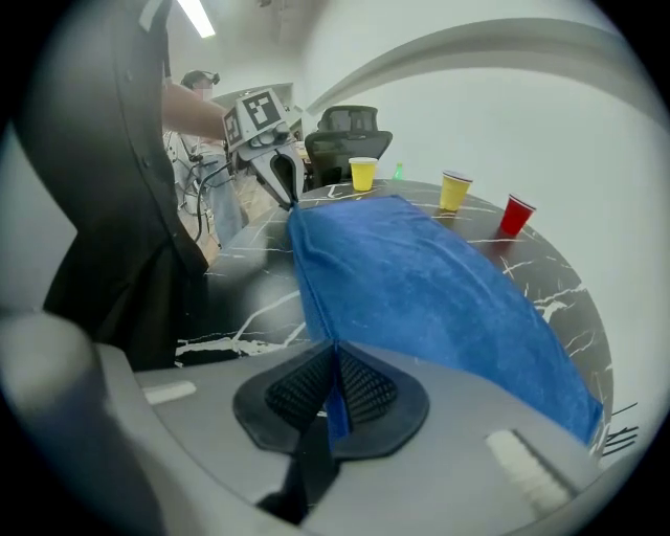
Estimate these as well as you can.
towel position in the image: x=440, y=288
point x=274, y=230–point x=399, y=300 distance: 23.9 centimetres
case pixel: Case not visible
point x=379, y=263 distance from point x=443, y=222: 19.7 centimetres
